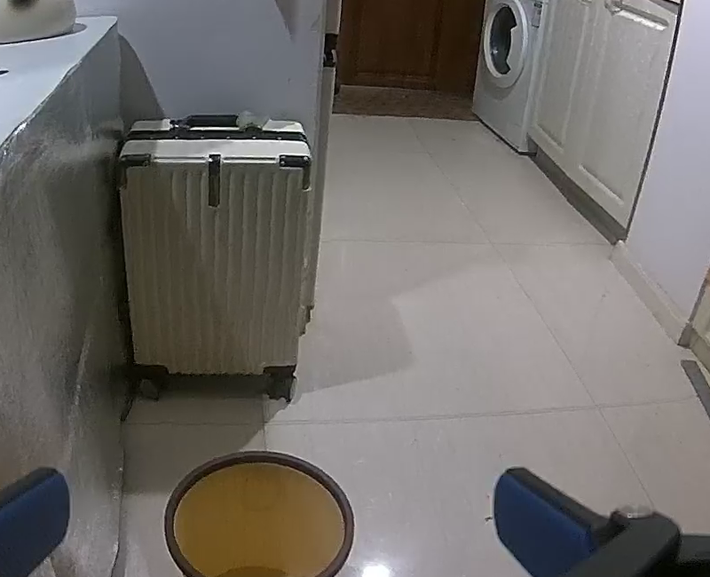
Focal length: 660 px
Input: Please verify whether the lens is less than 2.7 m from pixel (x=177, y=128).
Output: Yes.
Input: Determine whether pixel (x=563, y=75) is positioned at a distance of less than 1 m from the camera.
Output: No.
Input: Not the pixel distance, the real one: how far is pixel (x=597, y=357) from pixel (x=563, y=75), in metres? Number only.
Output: 1.29
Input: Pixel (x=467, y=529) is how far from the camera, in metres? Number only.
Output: 1.15
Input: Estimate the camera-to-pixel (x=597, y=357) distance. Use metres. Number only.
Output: 1.65
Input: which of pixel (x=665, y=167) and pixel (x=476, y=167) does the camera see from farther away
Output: pixel (x=476, y=167)
